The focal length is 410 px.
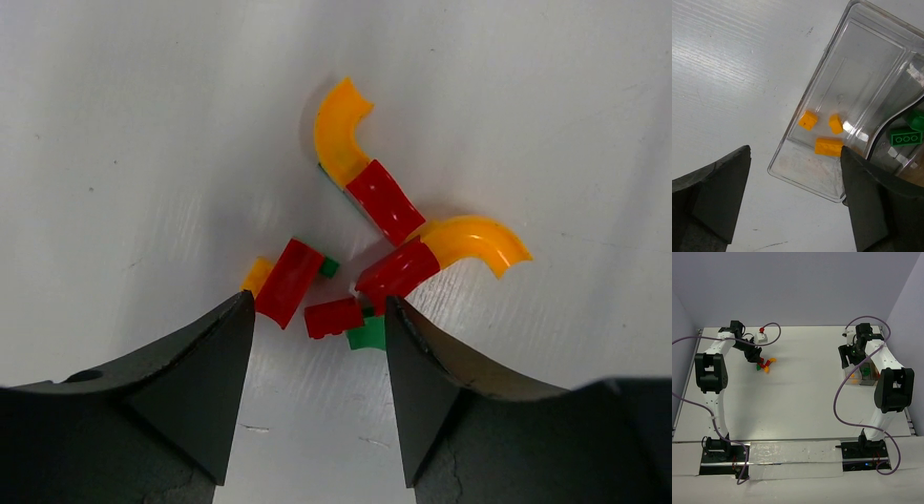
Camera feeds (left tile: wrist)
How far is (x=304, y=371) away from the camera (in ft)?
0.62

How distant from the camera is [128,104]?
170mm

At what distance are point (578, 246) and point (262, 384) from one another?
161 millimetres

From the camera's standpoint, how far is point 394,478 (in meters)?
0.20

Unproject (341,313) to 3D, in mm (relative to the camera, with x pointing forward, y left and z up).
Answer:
(174, -3, -25)

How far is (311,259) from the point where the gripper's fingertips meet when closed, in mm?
24

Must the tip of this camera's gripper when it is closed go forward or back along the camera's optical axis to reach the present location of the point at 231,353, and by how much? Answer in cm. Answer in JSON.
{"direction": "back", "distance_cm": 2.8}

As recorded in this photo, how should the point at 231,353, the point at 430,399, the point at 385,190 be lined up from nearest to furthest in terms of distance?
1. the point at 430,399
2. the point at 231,353
3. the point at 385,190

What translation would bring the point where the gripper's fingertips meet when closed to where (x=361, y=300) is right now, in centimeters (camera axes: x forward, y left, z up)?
(3.6, -1.8, -0.3)

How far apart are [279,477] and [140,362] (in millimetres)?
142

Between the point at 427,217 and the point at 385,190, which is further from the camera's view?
the point at 427,217

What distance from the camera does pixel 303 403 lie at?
0.19 meters

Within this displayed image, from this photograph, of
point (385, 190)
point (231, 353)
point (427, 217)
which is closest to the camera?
point (231, 353)

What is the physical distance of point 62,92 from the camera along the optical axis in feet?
0.55

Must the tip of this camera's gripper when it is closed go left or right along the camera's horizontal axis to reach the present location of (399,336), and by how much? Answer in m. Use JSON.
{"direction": "right", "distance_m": 0.025}

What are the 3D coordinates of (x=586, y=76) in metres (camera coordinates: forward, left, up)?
(0.183, -0.113, 0.080)

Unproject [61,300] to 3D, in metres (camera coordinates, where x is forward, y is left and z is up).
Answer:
(0.179, 0.120, -0.020)

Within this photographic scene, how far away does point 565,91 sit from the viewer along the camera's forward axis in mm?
183

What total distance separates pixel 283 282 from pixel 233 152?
60 mm

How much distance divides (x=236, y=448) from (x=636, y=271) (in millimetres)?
209

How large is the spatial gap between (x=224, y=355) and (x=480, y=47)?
0.539 feet

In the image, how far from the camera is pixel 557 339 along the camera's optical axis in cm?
19.8

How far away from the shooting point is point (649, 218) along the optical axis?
0.19m

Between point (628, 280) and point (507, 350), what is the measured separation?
2.66 inches

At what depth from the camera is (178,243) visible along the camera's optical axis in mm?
179

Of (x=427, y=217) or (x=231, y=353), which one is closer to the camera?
(x=231, y=353)
